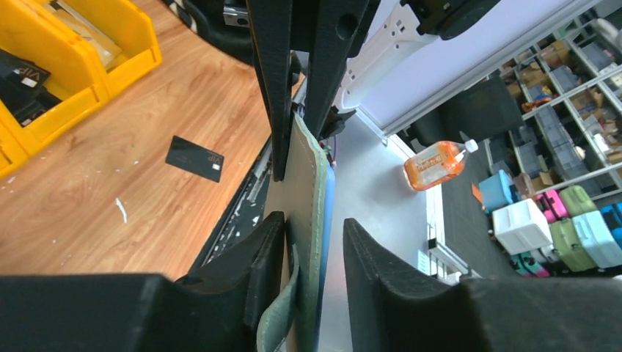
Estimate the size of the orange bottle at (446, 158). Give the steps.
True size ≈ 20.0 cm
Edge pixels: (407, 178), (476, 144)
Size in the image = sqrt((476 - 407)^2 + (178 - 144)^2) = 77 px
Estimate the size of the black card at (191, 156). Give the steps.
True size ≈ 8.4 cm
Edge pixels: (169, 148), (222, 169)
Size in the image = sqrt((222 - 169)^2 + (169 - 148)^2) = 57 px
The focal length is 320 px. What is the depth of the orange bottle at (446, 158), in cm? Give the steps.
Distance = focal length * true size / size in the image = 320 * 20.0 / 77 = 83.1 cm
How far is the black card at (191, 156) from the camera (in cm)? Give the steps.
Distance = focal length * true size / size in the image = 320 * 8.4 / 57 = 47.2 cm
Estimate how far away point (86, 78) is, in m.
0.380
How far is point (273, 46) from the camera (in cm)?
12.6
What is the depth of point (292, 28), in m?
0.130
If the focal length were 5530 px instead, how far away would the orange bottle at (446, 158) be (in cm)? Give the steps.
Distance = focal length * true size / size in the image = 5530 * 20.0 / 77 = 1436.4 cm
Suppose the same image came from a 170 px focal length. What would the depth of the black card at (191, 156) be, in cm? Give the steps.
Distance = focal length * true size / size in the image = 170 * 8.4 / 57 = 25.1 cm
